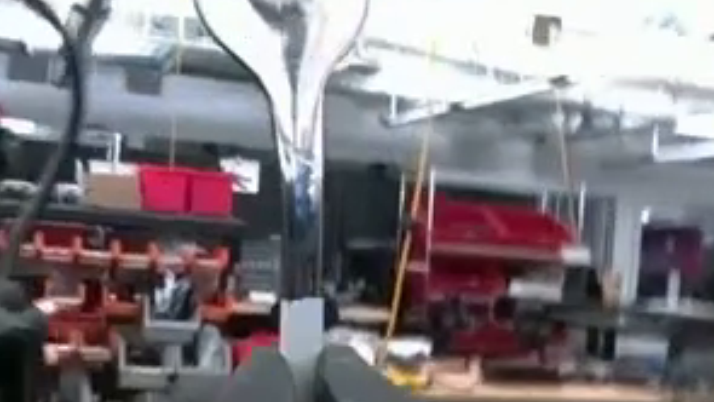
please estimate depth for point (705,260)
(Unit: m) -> 5.415 metres
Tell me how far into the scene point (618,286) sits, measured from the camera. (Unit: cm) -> 519.3 centimetres
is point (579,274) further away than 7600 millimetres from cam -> no
